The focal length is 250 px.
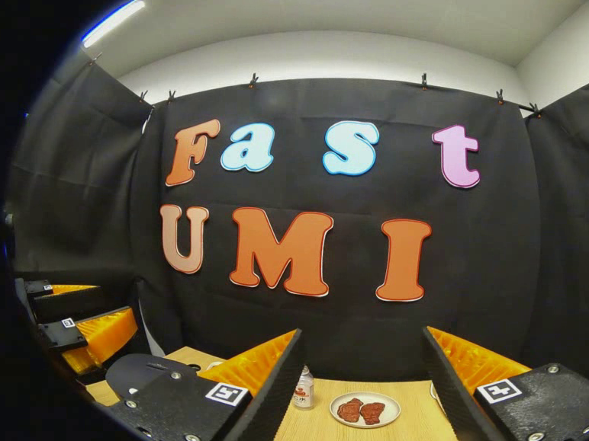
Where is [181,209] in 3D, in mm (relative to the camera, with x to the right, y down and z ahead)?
(-471, -52, 934)

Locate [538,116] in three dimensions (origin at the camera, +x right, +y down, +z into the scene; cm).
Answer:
(116.2, -63.7, 64.8)

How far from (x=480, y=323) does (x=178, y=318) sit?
1.179 meters

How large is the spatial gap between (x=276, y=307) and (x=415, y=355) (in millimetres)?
529

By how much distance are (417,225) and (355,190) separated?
0.248 metres

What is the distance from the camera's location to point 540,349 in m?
0.406

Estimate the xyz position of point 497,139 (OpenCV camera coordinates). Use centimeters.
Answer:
(82.1, -41.1, 71.4)

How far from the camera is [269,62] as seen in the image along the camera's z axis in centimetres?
136.7

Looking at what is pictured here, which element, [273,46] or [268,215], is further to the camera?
[273,46]

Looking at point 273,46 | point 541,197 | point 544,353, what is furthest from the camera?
point 273,46

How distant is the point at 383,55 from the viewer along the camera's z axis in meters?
1.300

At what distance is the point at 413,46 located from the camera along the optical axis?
1306mm

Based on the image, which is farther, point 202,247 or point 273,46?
point 273,46

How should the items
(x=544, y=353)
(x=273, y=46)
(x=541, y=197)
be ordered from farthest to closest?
(x=273, y=46) → (x=541, y=197) → (x=544, y=353)

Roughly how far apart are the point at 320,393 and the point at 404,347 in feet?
1.129

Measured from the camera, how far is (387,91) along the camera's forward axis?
0.858 m

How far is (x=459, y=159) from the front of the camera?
0.735m

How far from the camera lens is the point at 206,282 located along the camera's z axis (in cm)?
88.2

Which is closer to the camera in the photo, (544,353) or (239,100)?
(544,353)

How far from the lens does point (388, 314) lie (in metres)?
0.712

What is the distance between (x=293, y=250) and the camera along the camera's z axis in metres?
0.821

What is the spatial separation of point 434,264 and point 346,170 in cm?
47.7

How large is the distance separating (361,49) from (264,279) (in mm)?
1787
